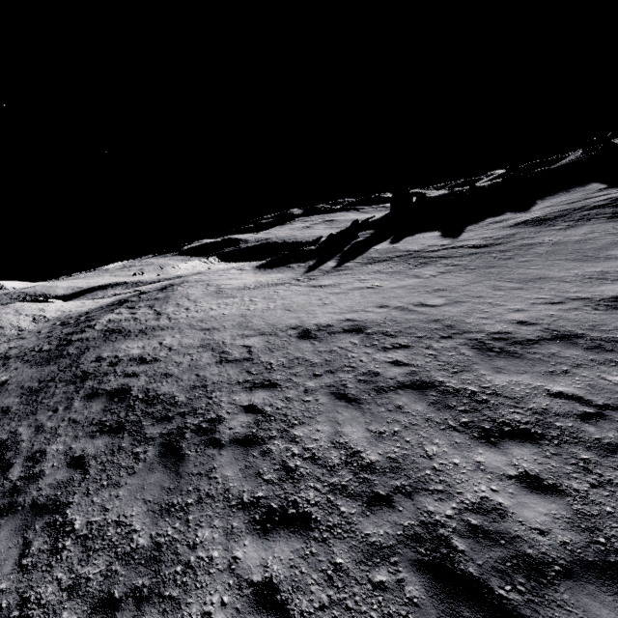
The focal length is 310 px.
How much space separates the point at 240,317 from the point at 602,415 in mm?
13268

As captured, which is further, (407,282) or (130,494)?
(407,282)

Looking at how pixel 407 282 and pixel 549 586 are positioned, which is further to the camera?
pixel 407 282

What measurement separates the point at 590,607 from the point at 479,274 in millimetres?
13787

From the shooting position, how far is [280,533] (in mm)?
4758

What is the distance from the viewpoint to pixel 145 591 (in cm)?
437

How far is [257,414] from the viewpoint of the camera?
7.58m

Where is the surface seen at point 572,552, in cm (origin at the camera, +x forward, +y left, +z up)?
(376, -320, -297)

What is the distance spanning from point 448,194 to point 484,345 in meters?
40.7

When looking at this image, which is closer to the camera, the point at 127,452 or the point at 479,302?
the point at 127,452

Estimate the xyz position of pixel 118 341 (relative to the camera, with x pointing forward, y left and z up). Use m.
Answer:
(15.06, 9.30, -1.58)

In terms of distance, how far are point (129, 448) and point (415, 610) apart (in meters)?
6.60

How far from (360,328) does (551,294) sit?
6713 mm

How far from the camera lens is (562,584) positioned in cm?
352

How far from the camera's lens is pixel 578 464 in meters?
4.76

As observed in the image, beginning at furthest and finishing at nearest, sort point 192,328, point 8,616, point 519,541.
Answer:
point 192,328
point 8,616
point 519,541

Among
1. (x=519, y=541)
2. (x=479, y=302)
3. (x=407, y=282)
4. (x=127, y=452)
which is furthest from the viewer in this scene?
(x=407, y=282)

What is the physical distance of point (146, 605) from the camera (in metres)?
4.20

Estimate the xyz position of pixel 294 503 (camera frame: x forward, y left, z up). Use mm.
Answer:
(5172, 234, -3257)

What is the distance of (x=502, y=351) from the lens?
316 inches

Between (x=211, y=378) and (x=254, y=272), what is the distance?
2171 centimetres

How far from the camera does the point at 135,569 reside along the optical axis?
15.4 ft

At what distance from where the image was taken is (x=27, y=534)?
563 cm
